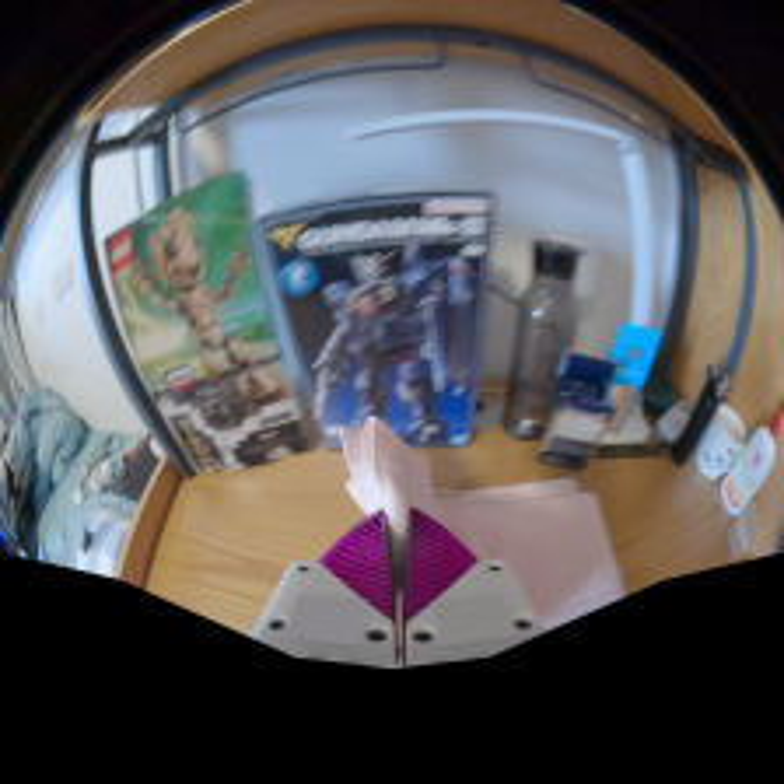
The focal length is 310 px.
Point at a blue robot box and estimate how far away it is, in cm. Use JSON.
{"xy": [383, 299], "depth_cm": 26.1}
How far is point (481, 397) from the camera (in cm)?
47.0
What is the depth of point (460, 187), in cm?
33.9
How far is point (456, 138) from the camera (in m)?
0.293
